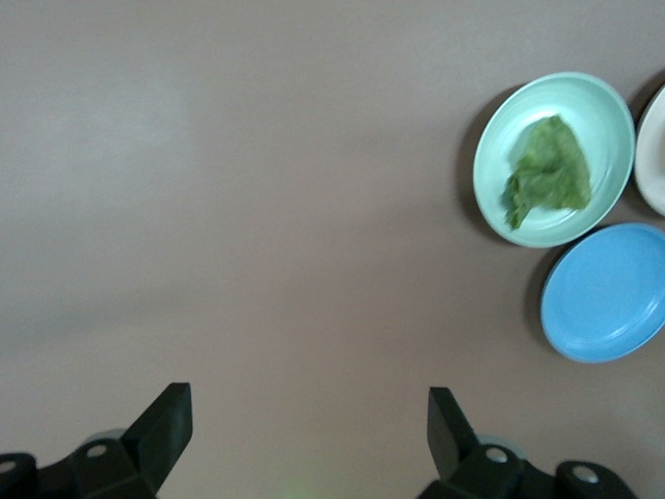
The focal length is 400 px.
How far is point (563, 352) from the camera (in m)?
0.55
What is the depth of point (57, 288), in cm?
46.7
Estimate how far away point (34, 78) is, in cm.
40.3
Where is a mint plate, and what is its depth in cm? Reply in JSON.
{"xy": [609, 109], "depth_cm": 46.0}
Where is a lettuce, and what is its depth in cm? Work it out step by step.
Location: (548, 173)
Opposite edges: (529, 132), (552, 209)
Span in the image = sqrt((552 - 529)**2 + (209 - 132)**2) = 80 px
Physical span ~ 9.6 cm
Depth = focal length * physical span / span in the image = 400 * 9.6 / 80 = 48.0 cm
